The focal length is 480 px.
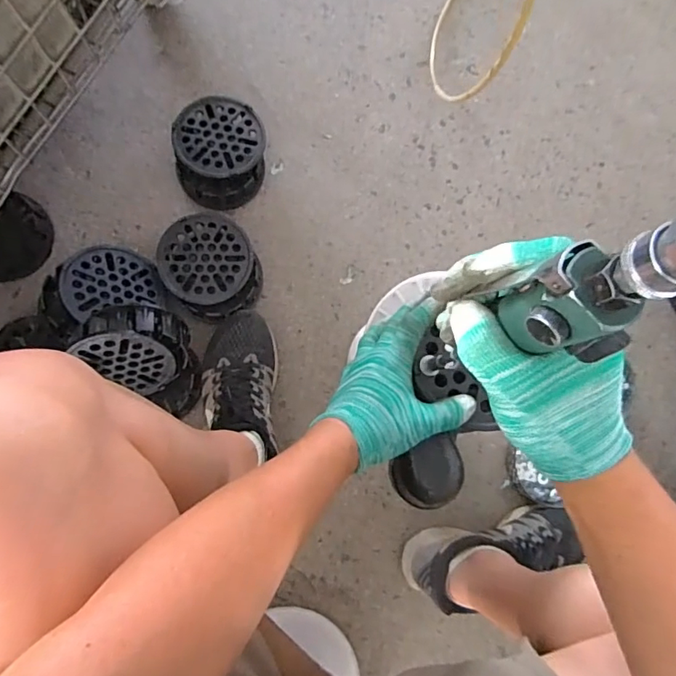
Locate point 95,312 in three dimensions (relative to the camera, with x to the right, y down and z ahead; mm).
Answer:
(-311, -33, 621)

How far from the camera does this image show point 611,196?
2.734 feet

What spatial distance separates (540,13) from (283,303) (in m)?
0.673

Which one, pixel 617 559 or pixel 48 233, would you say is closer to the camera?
pixel 617 559

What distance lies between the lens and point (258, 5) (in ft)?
2.619

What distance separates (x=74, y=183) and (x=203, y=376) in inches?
14.10

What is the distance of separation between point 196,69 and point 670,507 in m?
0.828

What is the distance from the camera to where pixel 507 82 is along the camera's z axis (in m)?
0.824

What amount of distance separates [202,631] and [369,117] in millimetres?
762

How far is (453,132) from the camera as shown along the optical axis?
80.8 cm

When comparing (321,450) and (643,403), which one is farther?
(643,403)

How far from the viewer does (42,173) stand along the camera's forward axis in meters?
0.723

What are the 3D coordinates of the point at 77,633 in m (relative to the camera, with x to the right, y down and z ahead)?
(-0.112, 0.127, 0.208)

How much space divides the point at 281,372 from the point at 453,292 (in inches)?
19.12

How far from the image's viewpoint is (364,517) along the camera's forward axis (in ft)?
2.394

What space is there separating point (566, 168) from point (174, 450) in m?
0.793

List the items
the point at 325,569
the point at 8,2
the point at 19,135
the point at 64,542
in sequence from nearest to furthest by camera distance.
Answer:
the point at 64,542 → the point at 8,2 → the point at 19,135 → the point at 325,569

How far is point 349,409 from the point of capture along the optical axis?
0.415 m

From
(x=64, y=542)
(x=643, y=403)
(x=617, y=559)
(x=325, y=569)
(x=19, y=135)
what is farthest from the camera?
(x=643, y=403)

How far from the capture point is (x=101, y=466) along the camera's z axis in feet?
0.882

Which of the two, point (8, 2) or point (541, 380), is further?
point (8, 2)

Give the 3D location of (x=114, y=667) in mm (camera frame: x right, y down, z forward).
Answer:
(-93, 138, 203)

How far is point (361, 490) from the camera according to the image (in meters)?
0.731
